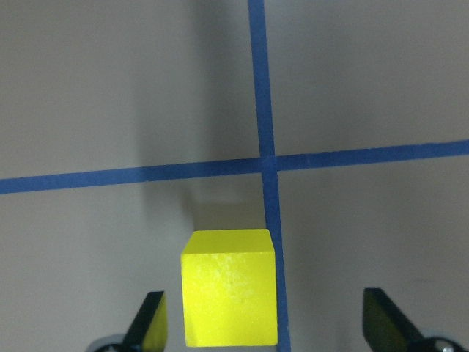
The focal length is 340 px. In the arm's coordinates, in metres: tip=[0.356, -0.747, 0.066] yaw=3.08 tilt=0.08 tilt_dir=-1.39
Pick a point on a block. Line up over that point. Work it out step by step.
Block: at (227, 264)
Spot straight below the gripper: (261, 286)
Offset right in the image ≈ -0.017 m
Offset up in the image ≈ 0.012 m
Image right, in the arm's axes = (cos(yaw), sin(yaw)) = (cos(3.08), sin(3.08)) = (-0.998, 0.062)
Image up, in the arm's axes = (-sin(yaw), cos(yaw)) = (-0.062, -0.998)
Move = offset right × image right + offset up × image up = -0.017 × (-0.998, 0.062) + 0.012 × (-0.062, -0.998) = (0.016, -0.013) m
Target = tip + move = (0.356, -0.747) + (0.016, -0.013) = (0.372, -0.760) m
Length of the move = √(0.016² + (-0.013)²) = 0.021 m
Lined up before the move (within 0.02 m)? 0.021 ≥ 0.02, so no
